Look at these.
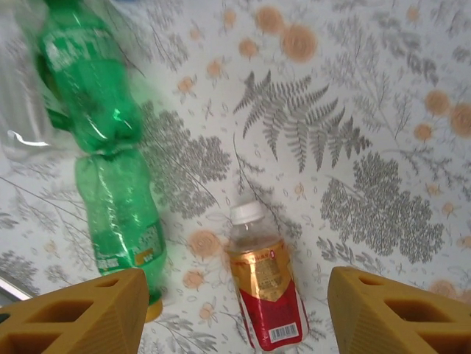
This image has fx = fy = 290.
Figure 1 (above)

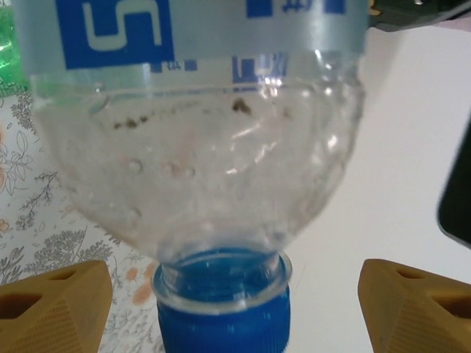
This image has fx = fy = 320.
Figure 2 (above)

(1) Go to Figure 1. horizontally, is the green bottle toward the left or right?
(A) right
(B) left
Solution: (B)
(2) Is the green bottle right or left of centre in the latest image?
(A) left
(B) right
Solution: (A)
